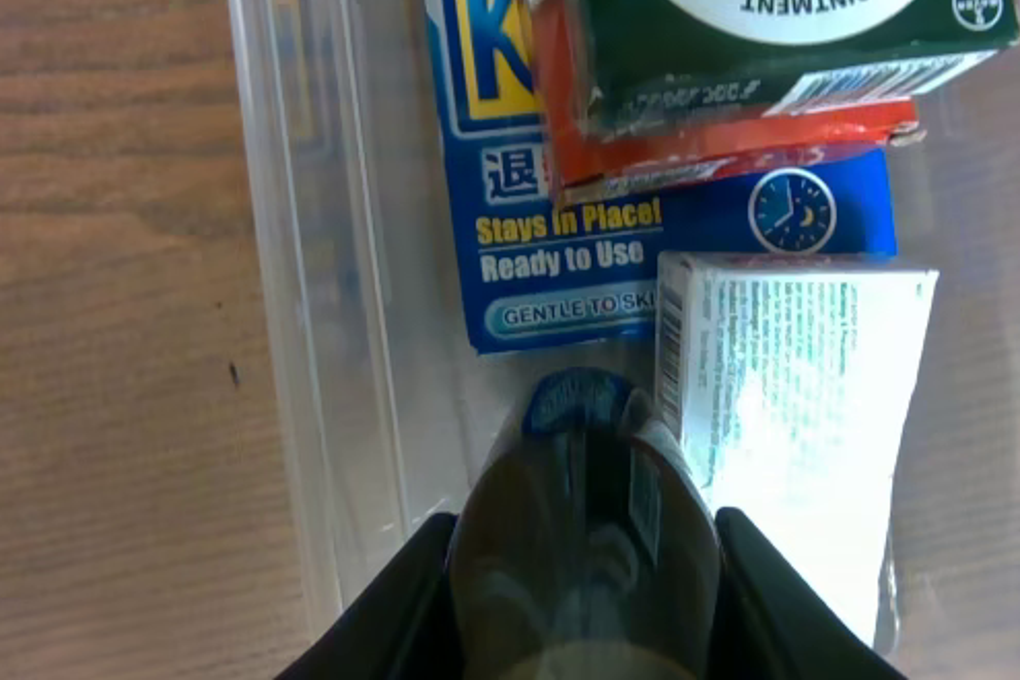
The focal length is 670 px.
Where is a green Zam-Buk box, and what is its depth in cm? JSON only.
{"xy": [732, 23], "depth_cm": 9.1}
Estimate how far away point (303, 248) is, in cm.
17.7
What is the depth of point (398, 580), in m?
0.072
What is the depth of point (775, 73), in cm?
9.4
